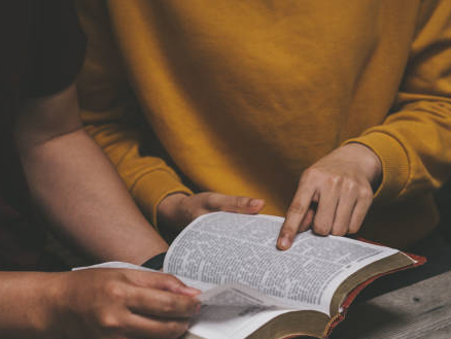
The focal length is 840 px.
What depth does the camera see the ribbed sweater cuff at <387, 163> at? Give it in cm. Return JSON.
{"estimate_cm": 99.3}
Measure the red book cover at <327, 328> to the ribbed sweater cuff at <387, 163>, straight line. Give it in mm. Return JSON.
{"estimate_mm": 305}
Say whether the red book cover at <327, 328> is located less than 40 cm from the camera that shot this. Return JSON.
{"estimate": false}
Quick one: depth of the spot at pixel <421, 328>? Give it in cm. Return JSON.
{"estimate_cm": 82.6}
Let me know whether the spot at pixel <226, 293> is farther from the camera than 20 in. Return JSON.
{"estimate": true}
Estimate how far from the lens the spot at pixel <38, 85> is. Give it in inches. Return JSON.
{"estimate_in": 38.4}
